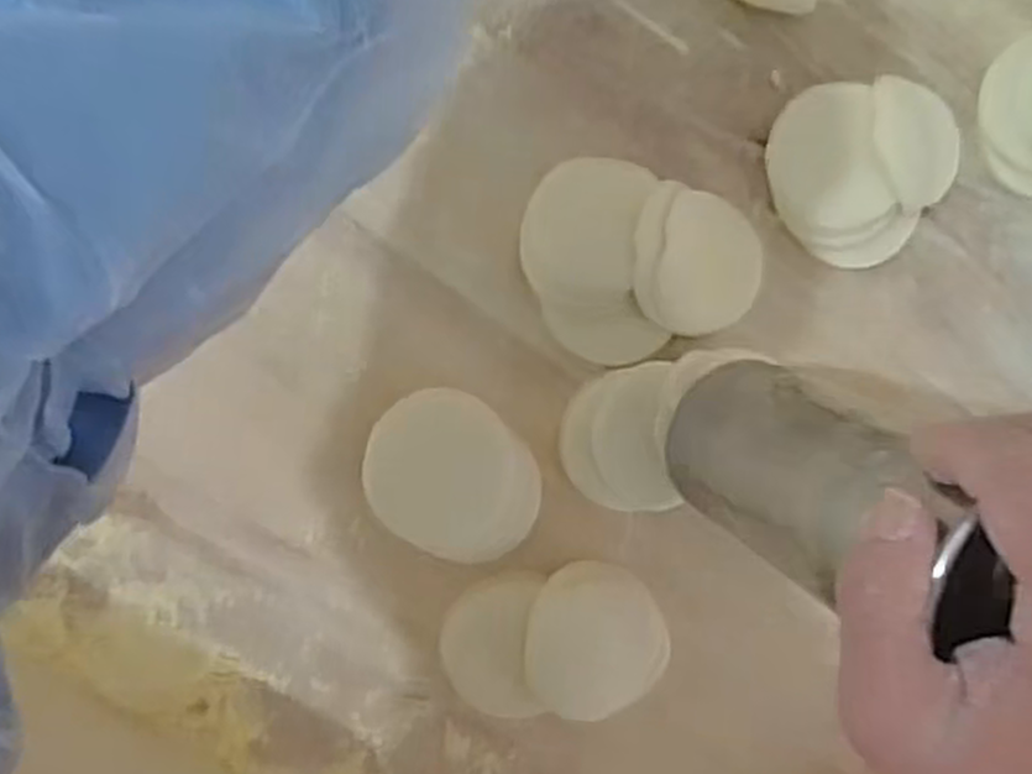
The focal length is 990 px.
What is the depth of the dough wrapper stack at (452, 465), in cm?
40.1
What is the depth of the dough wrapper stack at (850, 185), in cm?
40.9
